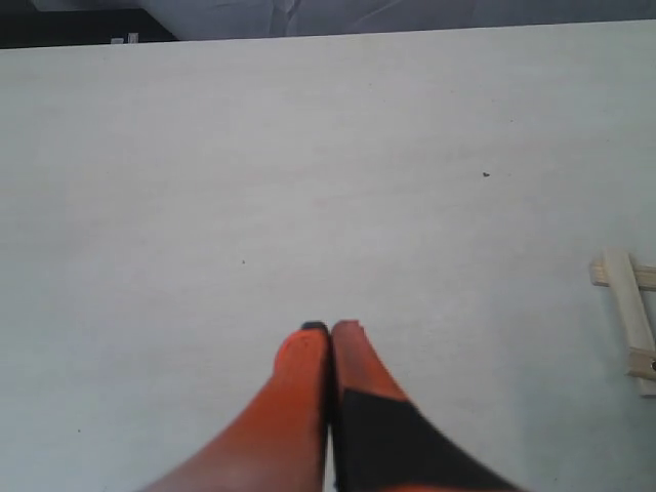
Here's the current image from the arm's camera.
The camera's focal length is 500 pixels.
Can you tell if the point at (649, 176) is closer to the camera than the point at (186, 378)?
no
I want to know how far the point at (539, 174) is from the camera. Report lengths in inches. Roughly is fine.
roughly 18 inches
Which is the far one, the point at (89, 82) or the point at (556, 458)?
the point at (89, 82)
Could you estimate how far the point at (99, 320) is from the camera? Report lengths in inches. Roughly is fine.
roughly 14 inches
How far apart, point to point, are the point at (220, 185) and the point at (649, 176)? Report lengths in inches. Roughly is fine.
roughly 15 inches
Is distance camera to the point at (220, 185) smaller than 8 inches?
no
